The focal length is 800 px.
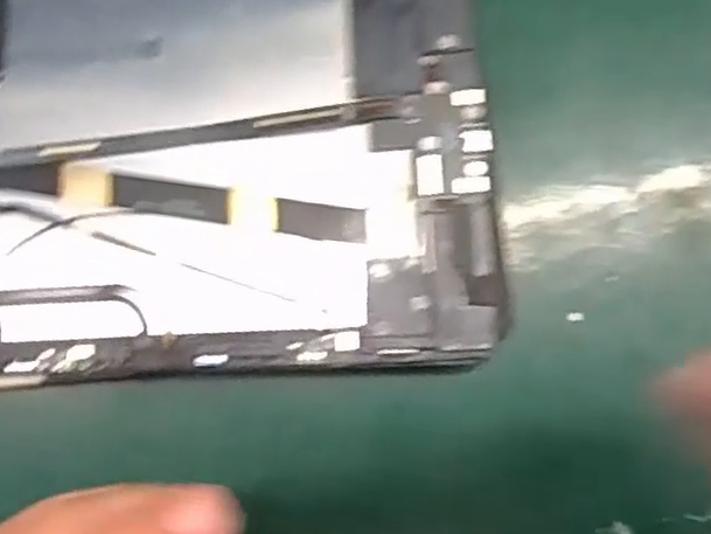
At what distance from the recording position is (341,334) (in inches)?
11.06

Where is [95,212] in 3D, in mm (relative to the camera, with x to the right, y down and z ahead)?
(-96, -21, 288)

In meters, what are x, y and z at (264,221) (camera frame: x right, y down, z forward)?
(-0.033, -0.016, 0.286)

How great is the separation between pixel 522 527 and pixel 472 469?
26 millimetres

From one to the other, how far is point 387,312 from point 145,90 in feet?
0.395

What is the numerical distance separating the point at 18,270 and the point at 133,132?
67mm

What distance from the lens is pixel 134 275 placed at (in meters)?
0.287

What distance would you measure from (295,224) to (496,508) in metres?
0.128

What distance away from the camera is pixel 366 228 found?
286 millimetres

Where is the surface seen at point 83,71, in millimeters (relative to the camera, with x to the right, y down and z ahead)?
(-102, -73, 290)

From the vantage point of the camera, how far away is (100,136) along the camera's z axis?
11.35 inches

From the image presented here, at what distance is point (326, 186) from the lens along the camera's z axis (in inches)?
11.33

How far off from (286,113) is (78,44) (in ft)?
0.273

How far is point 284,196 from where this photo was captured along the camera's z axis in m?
0.287

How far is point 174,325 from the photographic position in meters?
0.283

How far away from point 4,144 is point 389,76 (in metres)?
0.145

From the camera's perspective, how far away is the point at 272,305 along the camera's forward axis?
0.284m

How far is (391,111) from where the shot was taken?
286mm
